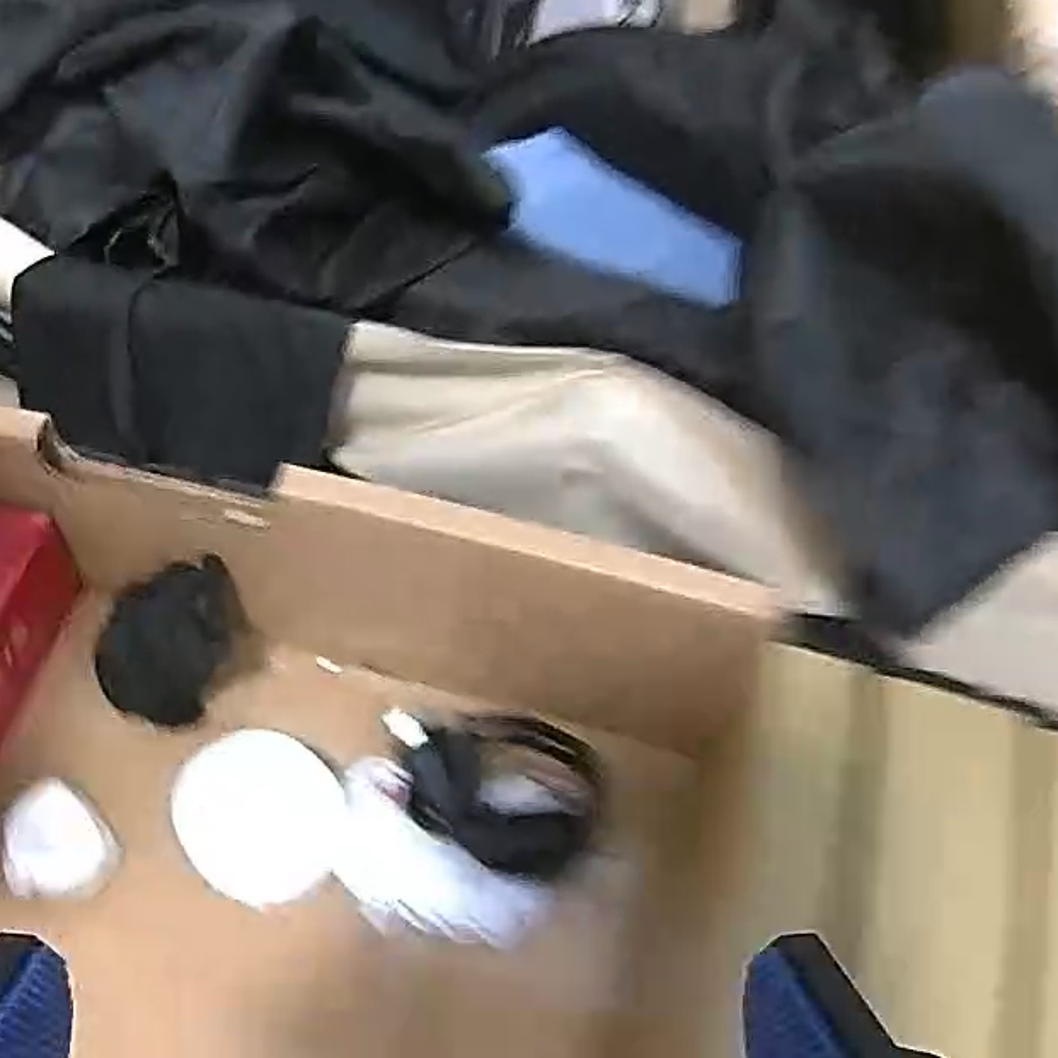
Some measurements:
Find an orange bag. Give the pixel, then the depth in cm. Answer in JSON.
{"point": null, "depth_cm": null}
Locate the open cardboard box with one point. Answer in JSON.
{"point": [580, 568]}
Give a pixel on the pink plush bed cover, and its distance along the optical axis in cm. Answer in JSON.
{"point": null, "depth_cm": null}
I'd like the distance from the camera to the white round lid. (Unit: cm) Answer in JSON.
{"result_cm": 25.4}
